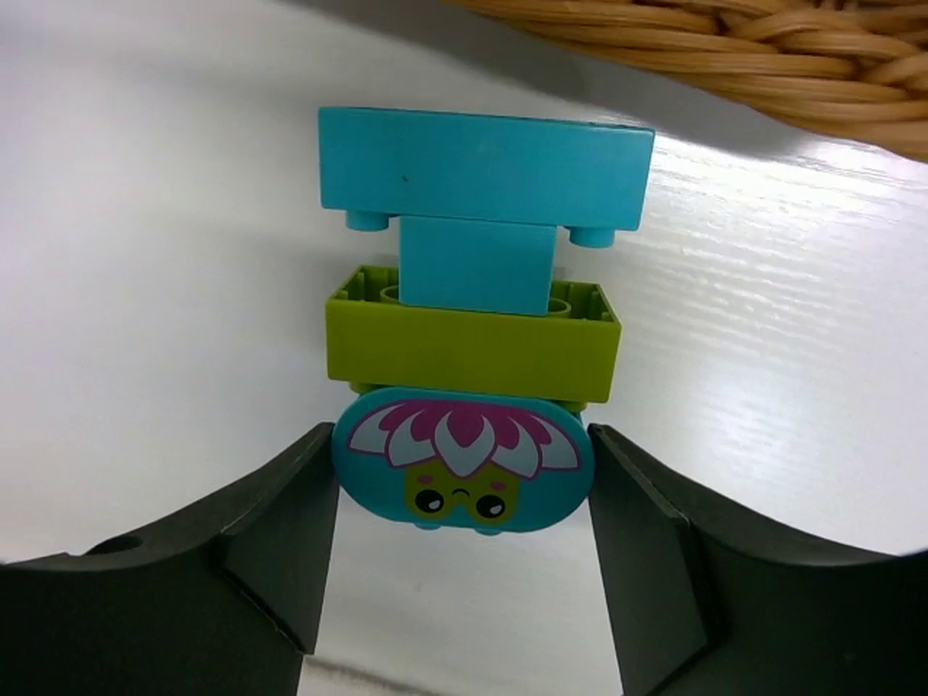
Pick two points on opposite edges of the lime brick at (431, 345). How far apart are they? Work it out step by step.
Actual size ≈ 6.3 cm
Endpoints: (326, 345), (618, 345)
Size in the image = 618 − 326 = 292 px
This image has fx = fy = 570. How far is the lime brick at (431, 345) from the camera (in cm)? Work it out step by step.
Distance from the camera = focal length × actual size ÷ size in the image = 570 × 6.3 ÷ 292 = 12.3 cm
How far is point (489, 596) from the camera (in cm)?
21.2
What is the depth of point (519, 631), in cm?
21.6
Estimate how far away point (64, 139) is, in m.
0.174
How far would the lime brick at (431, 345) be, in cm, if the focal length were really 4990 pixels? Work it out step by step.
Distance from the camera = focal length × actual size ÷ size in the image = 4990 × 6.3 ÷ 292 = 107.7 cm
